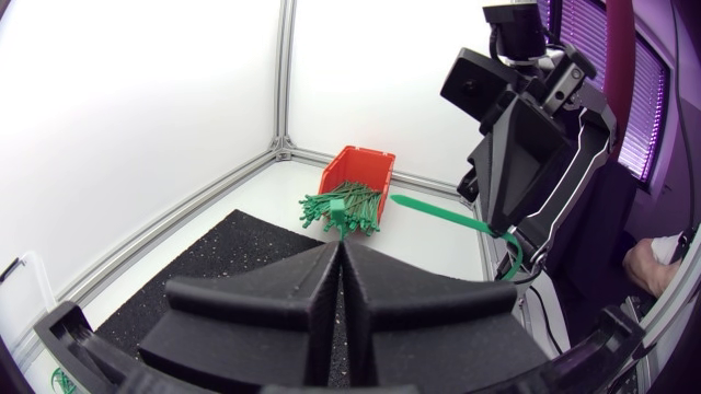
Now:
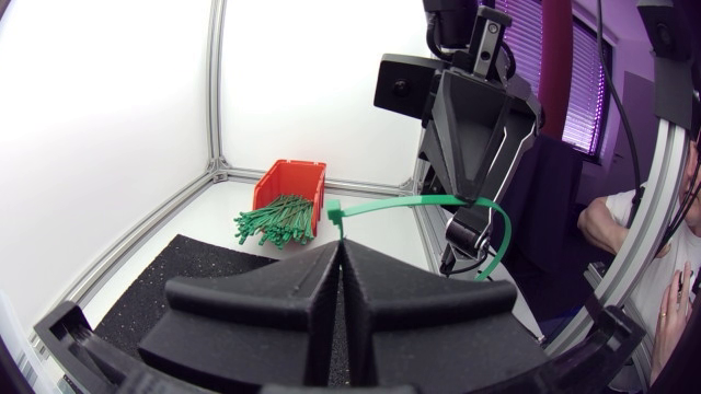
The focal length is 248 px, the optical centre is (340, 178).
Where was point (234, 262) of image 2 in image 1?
[293, 244]
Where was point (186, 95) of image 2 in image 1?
[256, 72]
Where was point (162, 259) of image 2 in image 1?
[216, 233]
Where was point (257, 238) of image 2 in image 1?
[323, 223]
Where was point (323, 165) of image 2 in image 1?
[392, 157]
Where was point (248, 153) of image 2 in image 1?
[314, 135]
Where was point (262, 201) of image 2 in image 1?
[328, 186]
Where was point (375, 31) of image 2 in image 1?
[453, 26]
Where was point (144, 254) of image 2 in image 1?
[197, 225]
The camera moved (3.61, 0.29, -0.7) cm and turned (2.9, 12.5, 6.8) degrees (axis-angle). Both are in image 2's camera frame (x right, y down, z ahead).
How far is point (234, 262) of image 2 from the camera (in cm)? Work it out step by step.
Match in image 1: (293, 244)
Lens distortion: too large to triangulate
Depth by eye ≈ 45.3 cm
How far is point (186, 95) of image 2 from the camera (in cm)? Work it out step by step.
Match in image 1: (256, 72)
Lens distortion: too large to triangulate
Depth by eye ≈ 62.4 cm
